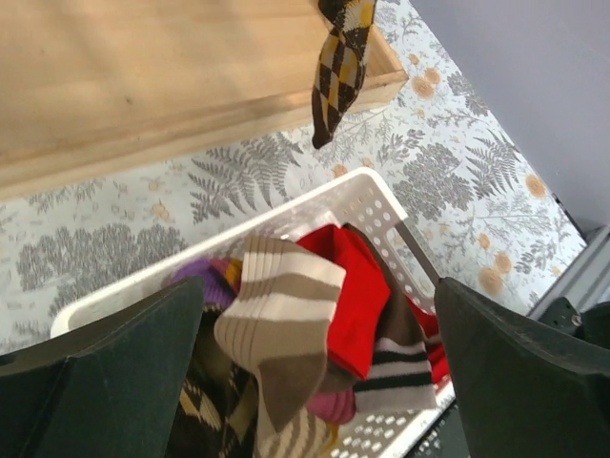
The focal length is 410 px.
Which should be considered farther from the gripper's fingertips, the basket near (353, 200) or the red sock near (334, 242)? basket
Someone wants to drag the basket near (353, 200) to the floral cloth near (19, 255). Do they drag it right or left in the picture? left
